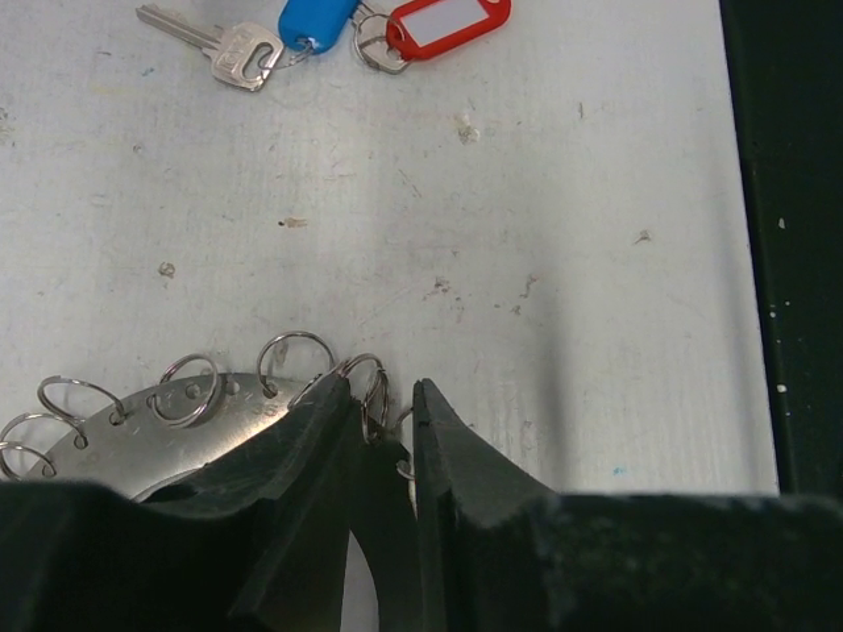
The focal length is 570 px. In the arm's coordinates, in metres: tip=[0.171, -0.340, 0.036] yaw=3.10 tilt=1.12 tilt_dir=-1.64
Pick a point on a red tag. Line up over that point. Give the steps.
Red tag: at (451, 29)
Going straight down, the gripper lands at: (378, 397)
Offset right in the image ≈ 0.023 m
Offset up in the image ≈ 0.129 m
Image right, in the arm's axes = (cos(yaw), sin(yaw)) = (cos(3.10), sin(3.10)) = (-0.999, 0.042)
Image up, in the arm's axes = (-sin(yaw), cos(yaw)) = (-0.042, -0.999)
Move = offset right × image right + offset up × image up = 0.023 × (-0.999, 0.042) + 0.129 × (-0.042, -0.999) = (-0.028, -0.128) m
Goal = tip + move = (0.171, -0.340) + (-0.028, -0.128) = (0.143, -0.468) m
Length of the move = √((-0.028)² + (-0.128)²) = 0.131 m
Lined up before the move (within 0.02 m)? 0.131 ≥ 0.02, so no
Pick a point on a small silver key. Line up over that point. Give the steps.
Small silver key: at (229, 46)
Going straight down, the gripper lands at: (378, 397)
Offset right in the image ≈ -0.054 m
Offset up in the image ≈ 0.120 m
Image right, in the arm's axes = (cos(yaw), sin(yaw)) = (cos(3.10), sin(3.10)) = (-0.999, 0.042)
Image up, in the arm's axes = (-sin(yaw), cos(yaw)) = (-0.042, -0.999)
Move = offset right × image right + offset up × image up = -0.054 × (-0.999, 0.042) + 0.120 × (-0.042, -0.999) = (0.049, -0.122) m
Goal = tip + move = (0.171, -0.340) + (0.049, -0.122) = (0.220, -0.462) m
Length of the move = √(0.049² + (-0.122)²) = 0.131 m
Lined up before the move (within 0.02 m)? 0.131 ≥ 0.02, so no
